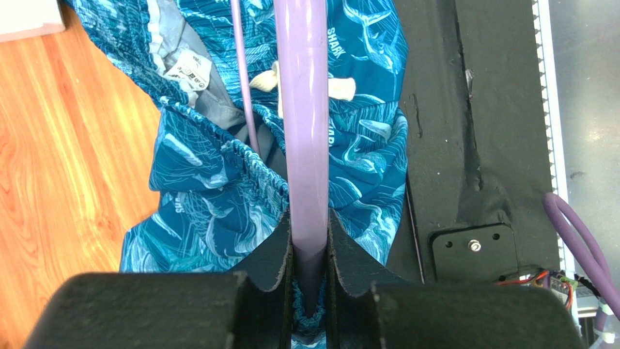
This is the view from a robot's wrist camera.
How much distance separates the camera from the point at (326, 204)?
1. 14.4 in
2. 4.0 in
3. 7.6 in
2. 4.0 in
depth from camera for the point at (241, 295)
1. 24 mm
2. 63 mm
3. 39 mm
3. 39 mm
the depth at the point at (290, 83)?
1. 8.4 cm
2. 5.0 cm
1. 8.4 cm
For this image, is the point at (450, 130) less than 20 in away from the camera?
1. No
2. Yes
2. Yes
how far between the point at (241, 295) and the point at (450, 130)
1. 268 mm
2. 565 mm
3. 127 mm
1. 268 mm
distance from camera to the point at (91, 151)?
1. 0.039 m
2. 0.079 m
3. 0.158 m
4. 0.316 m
4. 0.316 m
